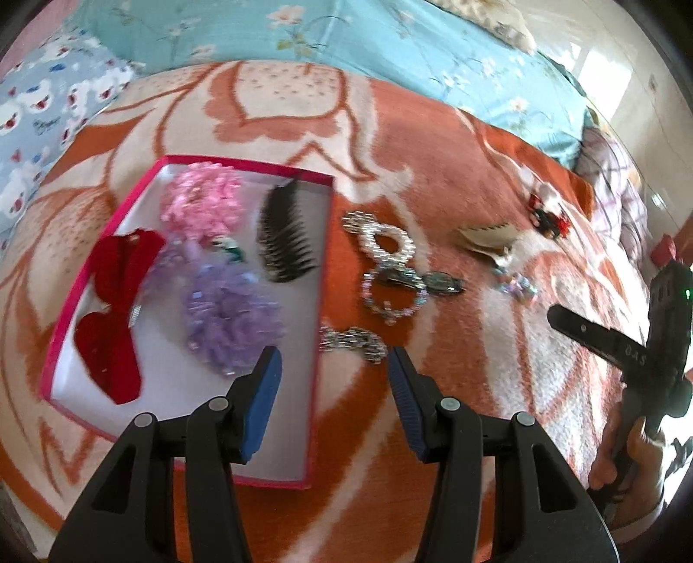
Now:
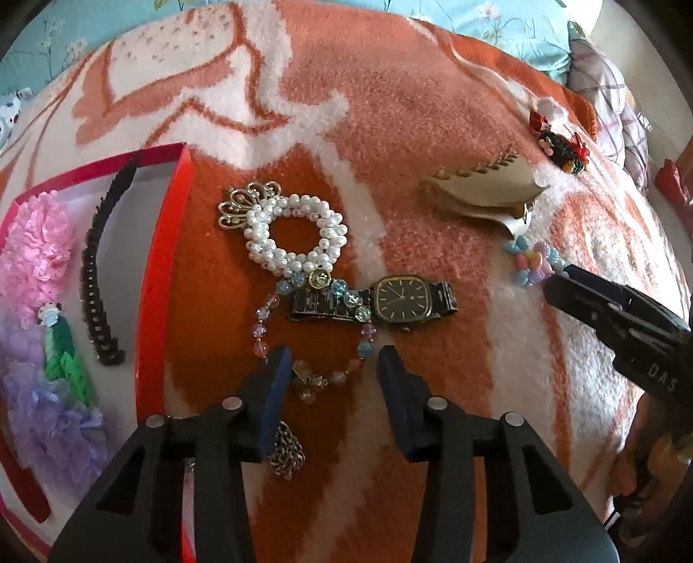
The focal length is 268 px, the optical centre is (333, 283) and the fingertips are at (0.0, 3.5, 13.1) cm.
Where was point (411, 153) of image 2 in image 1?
[447, 215]
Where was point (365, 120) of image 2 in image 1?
[422, 189]
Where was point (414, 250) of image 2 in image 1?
[444, 263]
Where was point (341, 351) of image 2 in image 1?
[407, 301]
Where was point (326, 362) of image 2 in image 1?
[400, 305]
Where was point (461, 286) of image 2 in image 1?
[467, 283]
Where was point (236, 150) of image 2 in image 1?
[346, 189]
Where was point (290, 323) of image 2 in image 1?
[382, 285]
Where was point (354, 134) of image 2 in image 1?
[416, 197]
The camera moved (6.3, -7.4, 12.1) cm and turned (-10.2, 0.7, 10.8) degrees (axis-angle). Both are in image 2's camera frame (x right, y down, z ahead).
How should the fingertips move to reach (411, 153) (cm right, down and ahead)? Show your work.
Same point in image 1: (447, 215)
Lens distortion: too large to triangulate
Depth by eye: about 18.2 cm
Right of the camera: about 6.0 cm
Down from the camera: about -10.0 cm
From the fingertips = (right, down, depth) - fingertips = (6.0, -10.0, 18.2) - (0.0, 3.5, 13.1) = (6.0, -13.5, 5.1) cm
Would closing now pinch that exact spot? no
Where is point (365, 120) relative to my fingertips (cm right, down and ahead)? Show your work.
Same point in image 1: (422, 189)
Lens distortion: too large to triangulate
Depth by eye: about 20.0 cm
Right of the camera: about 2.8 cm
Down from the camera: about -14.2 cm
From the fingertips = (right, down, depth) - fingertips = (2.8, -14.2, 20.0) - (0.0, 3.5, 13.1) = (2.8, -17.7, 6.9) cm
Would closing now pinch that exact spot? no
